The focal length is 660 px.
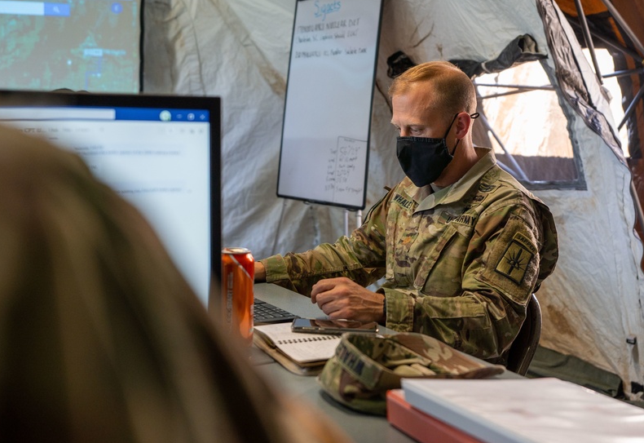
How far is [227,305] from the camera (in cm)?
107

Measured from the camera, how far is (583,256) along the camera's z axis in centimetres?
284

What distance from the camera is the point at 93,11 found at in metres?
3.97

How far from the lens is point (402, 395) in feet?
2.72

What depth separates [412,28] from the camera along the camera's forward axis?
323cm

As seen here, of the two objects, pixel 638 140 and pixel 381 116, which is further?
pixel 381 116

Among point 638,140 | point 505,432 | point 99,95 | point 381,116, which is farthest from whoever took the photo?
point 381,116

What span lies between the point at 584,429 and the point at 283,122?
11.0ft

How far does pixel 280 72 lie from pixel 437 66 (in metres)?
2.37

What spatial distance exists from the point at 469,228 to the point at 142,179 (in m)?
0.99

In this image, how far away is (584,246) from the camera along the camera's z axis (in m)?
2.83

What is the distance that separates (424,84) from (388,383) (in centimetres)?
119

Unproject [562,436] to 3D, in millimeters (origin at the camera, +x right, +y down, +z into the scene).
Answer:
(236, 211, 656)

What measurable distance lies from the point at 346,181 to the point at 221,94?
121 cm

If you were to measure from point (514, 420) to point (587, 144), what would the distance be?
2188 mm

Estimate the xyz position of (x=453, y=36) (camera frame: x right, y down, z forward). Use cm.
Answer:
(60, -84, 300)

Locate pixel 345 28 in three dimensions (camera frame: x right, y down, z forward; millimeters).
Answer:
(121, -1011, 3420)

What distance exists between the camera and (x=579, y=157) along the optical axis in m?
2.75

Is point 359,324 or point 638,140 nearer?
point 359,324

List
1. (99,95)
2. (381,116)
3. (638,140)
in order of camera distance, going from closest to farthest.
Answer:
1. (99,95)
2. (638,140)
3. (381,116)

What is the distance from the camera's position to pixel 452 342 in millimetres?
1455

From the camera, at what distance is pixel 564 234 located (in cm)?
293
